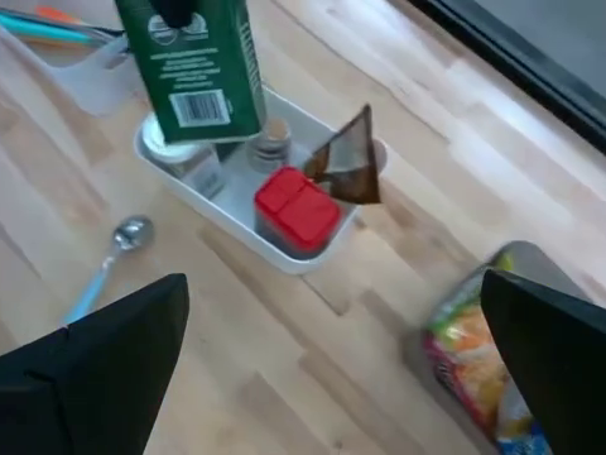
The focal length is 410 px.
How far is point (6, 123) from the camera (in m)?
0.431
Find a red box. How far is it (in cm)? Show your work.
Position in the image: (298, 207)
Edges: (263, 183), (329, 238)
Size in pixels = √((329 − 263)² + (238 − 183)²) = 86 px
Real size ≈ 7.0 cm
Distance from the camera = focal length × real size / size in pixels = 410 × 7.0 / 86 = 33.4 cm
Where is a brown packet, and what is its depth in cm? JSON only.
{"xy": [345, 161], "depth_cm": 36.3}
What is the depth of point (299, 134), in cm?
43.1
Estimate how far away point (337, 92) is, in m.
0.476
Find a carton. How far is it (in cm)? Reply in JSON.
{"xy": [195, 66], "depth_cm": 20.1}
